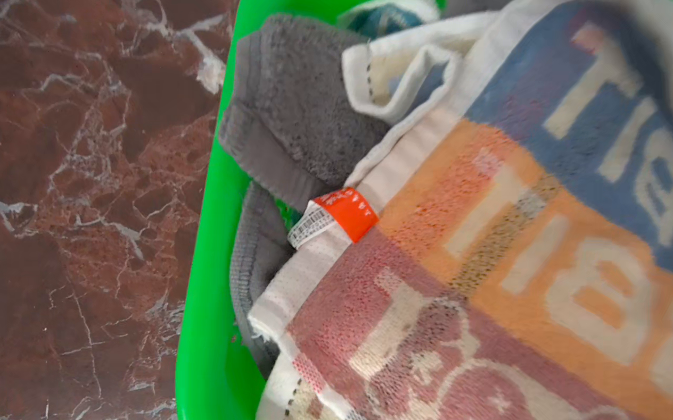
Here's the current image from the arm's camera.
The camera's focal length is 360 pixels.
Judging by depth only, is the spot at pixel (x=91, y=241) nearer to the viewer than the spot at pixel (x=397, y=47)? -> no
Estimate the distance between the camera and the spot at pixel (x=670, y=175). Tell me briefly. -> Its depth is about 16.4 centimetres.
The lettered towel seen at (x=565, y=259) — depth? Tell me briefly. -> 14.5 centimetres, roughly.
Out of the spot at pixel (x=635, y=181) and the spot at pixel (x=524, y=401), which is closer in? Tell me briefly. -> I'd say the spot at pixel (x=524, y=401).
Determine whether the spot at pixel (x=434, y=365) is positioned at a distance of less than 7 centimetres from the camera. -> no
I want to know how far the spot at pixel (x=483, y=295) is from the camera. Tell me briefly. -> 14.5 centimetres from the camera.
